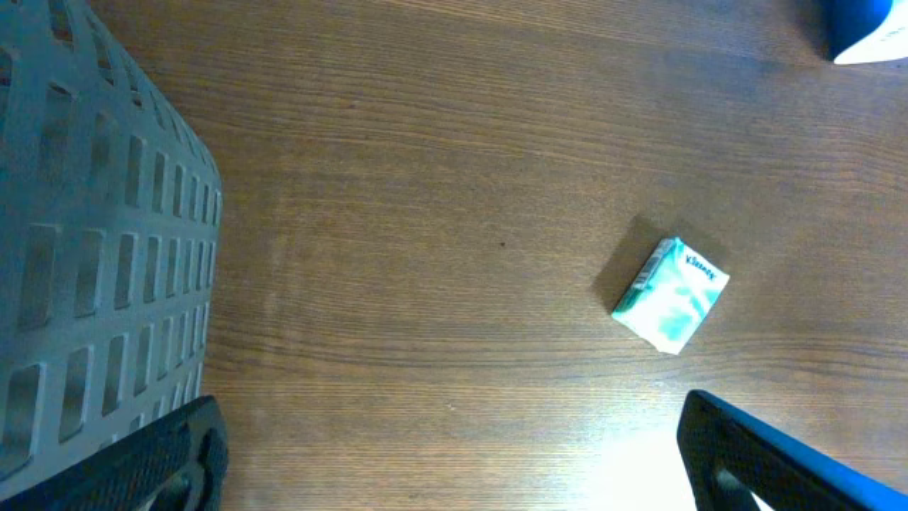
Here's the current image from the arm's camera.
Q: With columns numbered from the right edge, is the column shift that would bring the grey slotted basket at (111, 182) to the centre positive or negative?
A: negative
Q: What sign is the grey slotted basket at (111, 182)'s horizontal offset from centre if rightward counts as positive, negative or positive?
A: negative
